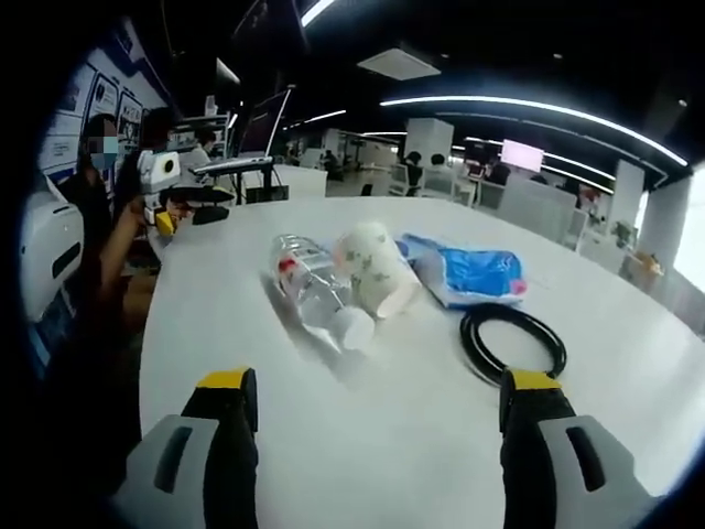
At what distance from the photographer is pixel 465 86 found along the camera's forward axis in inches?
116.15

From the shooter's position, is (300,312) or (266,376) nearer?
(266,376)

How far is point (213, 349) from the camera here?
171 mm

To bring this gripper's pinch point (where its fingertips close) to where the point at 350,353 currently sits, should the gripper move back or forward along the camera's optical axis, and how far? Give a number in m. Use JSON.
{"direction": "forward", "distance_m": 0.075}

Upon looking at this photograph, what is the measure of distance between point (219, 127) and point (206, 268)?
508.1 cm

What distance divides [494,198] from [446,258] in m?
2.430

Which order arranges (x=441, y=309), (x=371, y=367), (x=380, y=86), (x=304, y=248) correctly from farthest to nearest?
(x=380, y=86) → (x=441, y=309) → (x=304, y=248) → (x=371, y=367)

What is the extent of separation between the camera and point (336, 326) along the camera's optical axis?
0.178 metres

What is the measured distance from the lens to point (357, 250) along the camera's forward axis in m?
0.234

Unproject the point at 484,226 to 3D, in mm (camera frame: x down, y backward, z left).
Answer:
(-148, -740, -384)

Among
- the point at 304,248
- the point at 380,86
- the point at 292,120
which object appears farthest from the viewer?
the point at 292,120

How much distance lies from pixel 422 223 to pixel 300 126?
18.292 feet

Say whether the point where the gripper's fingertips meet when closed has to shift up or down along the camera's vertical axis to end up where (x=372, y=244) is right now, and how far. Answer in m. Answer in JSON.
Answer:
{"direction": "up", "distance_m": 0.080}

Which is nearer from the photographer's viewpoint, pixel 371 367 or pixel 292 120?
pixel 371 367

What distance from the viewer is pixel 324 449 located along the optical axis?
4.65 inches

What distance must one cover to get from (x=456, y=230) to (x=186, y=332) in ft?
2.091

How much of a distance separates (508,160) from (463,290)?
3.560m

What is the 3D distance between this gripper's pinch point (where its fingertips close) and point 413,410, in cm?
6.2

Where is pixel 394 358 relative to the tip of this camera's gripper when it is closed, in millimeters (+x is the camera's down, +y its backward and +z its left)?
(26, -75, -8)

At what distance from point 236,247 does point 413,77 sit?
400.6cm

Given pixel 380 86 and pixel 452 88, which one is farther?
pixel 380 86

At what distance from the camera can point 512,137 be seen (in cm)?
400.8

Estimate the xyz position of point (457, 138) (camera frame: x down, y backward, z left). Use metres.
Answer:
(-3.306, -4.974, -2.127)

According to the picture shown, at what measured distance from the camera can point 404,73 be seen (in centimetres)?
267.0

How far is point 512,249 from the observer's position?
55.0 centimetres

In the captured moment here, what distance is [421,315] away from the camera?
10.40 inches

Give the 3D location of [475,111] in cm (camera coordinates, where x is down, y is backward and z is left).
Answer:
(-355.4, -404.0, -230.0)
